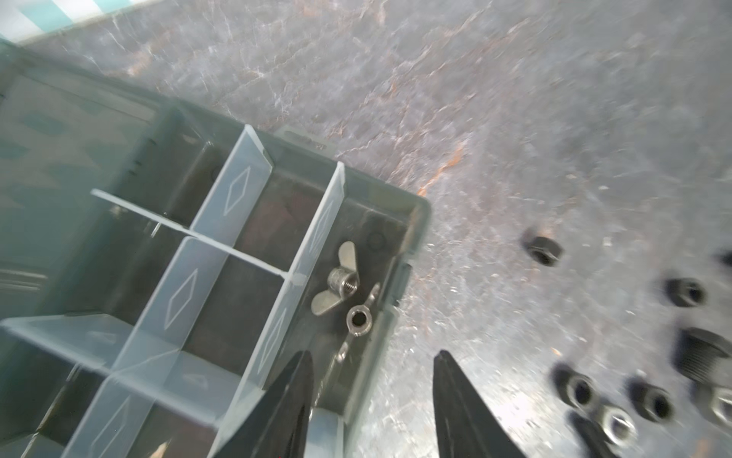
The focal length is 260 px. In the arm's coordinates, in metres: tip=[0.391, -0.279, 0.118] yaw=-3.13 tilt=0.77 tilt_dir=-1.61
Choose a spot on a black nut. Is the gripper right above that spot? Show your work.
Black nut: pixel (545, 250)
Going straight down, the gripper lands at: (361, 337)
Error right in the image ≈ 0.139 m
Error up in the image ≈ 0.057 m
Image right, in the arm's axes = (cos(yaw), sin(yaw)) = (cos(-3.13), sin(-3.13)) = (-1.000, -0.012)
Image up, in the arm's axes = (-sin(yaw), cos(yaw)) = (0.012, -1.000)
Move = error right * image right + error up * image up = 0.139 * (-1.000, -0.012) + 0.057 * (0.012, -1.000) = (-0.138, -0.059) m
Goal = tip + move = (0.391, -0.279) + (-0.138, -0.059) = (0.253, -0.338) m
Distance to move = sqrt((-0.138)^2 + (-0.059)^2) = 0.150 m
Lined up (within 0.02 m)? 0.150 >= 0.02, so no
